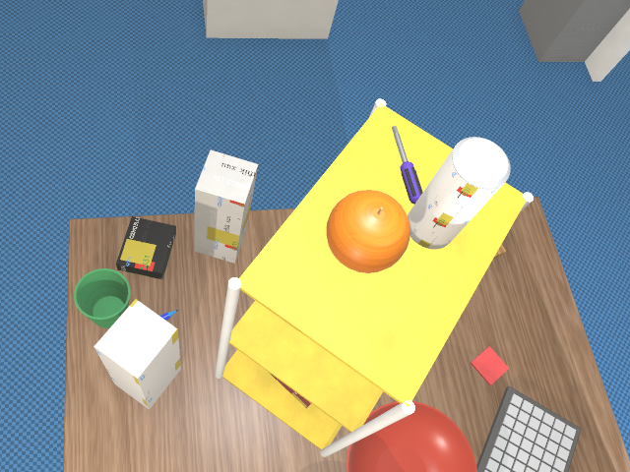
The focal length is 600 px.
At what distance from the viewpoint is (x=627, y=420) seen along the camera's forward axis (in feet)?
6.182

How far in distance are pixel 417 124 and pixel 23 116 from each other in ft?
4.545

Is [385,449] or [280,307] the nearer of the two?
[280,307]

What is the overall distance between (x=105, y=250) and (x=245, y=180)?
30.1cm

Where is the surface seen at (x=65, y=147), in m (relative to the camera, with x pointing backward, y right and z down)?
(-1.937, -0.820, -0.293)

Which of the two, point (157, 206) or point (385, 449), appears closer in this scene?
point (385, 449)

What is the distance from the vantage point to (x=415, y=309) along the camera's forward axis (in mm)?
596

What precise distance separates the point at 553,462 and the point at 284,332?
503mm

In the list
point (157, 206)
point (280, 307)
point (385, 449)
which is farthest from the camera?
point (157, 206)

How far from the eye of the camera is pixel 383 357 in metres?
0.568

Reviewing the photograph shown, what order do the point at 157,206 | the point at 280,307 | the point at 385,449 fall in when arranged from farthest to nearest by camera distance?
1. the point at 157,206
2. the point at 385,449
3. the point at 280,307

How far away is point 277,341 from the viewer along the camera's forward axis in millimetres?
754

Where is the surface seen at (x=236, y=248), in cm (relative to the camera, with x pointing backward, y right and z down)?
(-94.8, -12.5, 2.0)

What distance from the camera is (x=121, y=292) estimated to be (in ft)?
2.995

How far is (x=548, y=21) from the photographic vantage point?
2418mm

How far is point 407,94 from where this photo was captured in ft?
7.541

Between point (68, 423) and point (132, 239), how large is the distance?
0.959ft

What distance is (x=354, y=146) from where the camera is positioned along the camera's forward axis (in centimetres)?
66.8

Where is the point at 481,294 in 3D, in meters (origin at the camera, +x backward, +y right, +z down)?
(-1.064, 0.294, 0.103)

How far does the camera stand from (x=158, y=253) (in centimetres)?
95.6

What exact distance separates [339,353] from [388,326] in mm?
57

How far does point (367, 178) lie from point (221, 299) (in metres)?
0.416

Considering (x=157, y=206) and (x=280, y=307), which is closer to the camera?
(x=280, y=307)
